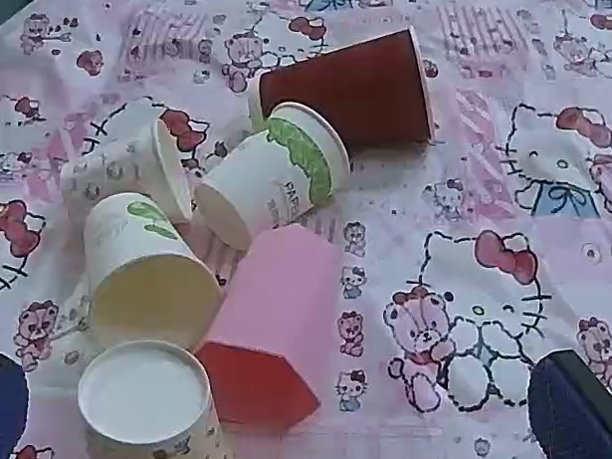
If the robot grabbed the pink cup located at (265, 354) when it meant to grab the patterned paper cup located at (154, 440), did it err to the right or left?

Right.

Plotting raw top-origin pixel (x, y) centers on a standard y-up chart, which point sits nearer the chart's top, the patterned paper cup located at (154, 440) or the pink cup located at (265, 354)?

The patterned paper cup.

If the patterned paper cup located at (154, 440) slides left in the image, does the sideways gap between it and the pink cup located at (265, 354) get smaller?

No.

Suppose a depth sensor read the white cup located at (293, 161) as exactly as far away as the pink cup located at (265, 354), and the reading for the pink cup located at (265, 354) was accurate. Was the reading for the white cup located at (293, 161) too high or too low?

Too low.

